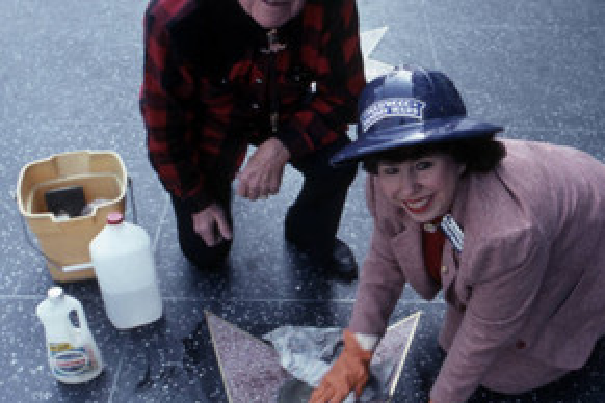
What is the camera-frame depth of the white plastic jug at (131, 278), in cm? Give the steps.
Edges: (112, 213), (138, 328)
Actual size parallel to the image plane ≈ 39.1 cm
Apparent size = sqrt((138 - 112)^2 + (328 - 213)^2) = 118 px
Focal length ≈ 700 px
Depth = focal length * actual size / apparent size = 700 * 39.1 / 118 = 231.9 cm
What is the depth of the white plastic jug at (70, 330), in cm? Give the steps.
Edges: (51, 287), (83, 384)
Actual size parallel to the image plane ≈ 32.1 cm
Apparent size = sqrt((83 - 51)^2 + (384 - 287)^2) = 102 px
Depth = focal length * actual size / apparent size = 700 * 32.1 / 102 = 220.3 cm
